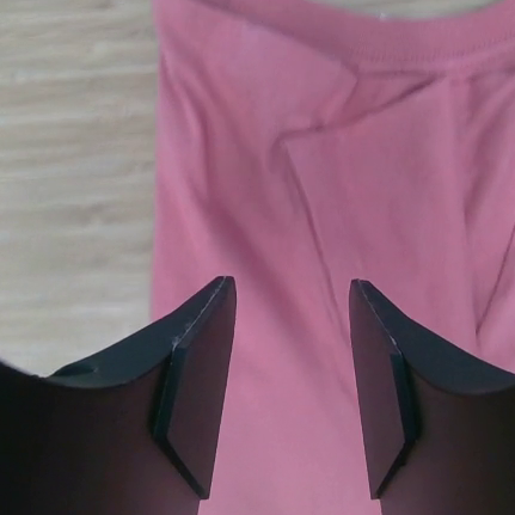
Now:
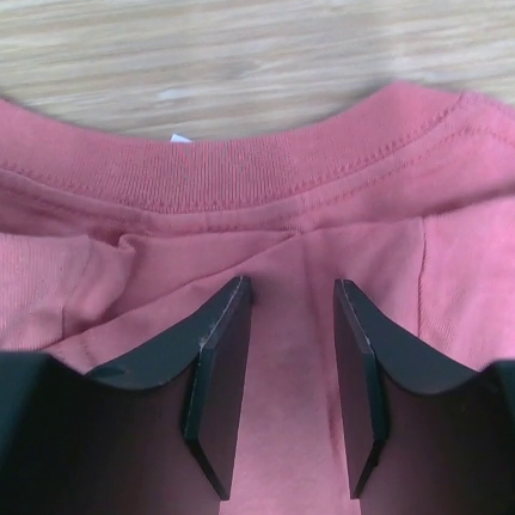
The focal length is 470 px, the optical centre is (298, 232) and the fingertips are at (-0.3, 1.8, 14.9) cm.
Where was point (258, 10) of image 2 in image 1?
out of view
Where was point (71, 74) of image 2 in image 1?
out of view
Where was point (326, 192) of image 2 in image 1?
[477, 56]
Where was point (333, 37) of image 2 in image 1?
out of view
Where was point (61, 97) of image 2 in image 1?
out of view
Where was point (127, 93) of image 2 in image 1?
out of view
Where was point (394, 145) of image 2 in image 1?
out of view
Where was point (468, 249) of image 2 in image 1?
out of view
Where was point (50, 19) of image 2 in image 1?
out of view
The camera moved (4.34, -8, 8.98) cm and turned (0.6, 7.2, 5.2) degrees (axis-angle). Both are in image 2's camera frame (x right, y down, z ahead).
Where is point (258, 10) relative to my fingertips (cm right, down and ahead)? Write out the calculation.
Match in image 1: out of view, so can't triangulate
Depth by eye ≈ 14.9 cm
Right of the camera = (x - centre x) * depth / focal length = (258 - 298) * 14.9 / 470 = -1.3 cm
Down from the camera = (y - centre y) * depth / focal length = (10 - 232) * 14.9 / 470 = -7.0 cm
From the fingertips = (right, down, depth) - fingertips = (-1.3, -7.0, 14.9) - (-0.3, 1.8, 14.9) = (-1.0, -8.8, 0.0) cm
Would closing now pinch that exact spot? no
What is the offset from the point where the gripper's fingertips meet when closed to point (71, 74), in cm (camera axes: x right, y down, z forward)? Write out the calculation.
Match in image 1: out of view, so can't triangulate
Depth by eye ≈ 14.7 cm
Right of the camera = (x - centre x) * depth / focal length = (71 - 298) * 14.7 / 470 = -7.1 cm
Down from the camera = (y - centre y) * depth / focal length = (74 - 232) * 14.7 / 470 = -4.9 cm
From the fingertips = (right, down, depth) - fingertips = (-7.1, -4.9, 14.7) - (-0.3, 1.8, 14.9) = (-6.8, -6.7, -0.2) cm
Would closing now pinch that exact spot? no
